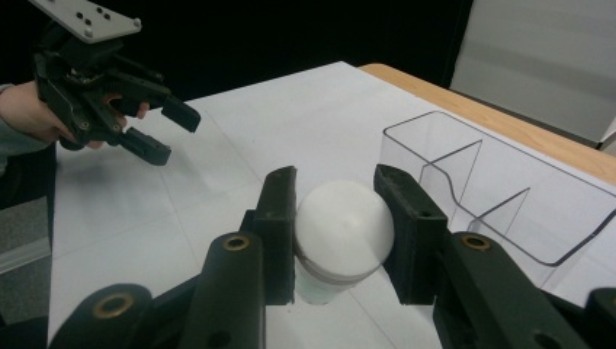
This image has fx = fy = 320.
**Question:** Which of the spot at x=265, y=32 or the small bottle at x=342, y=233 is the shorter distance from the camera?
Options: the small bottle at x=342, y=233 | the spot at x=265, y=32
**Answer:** the small bottle at x=342, y=233

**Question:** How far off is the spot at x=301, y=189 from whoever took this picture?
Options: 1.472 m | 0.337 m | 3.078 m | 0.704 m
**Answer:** 0.337 m

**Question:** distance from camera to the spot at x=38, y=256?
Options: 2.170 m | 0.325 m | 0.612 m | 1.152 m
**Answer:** 1.152 m

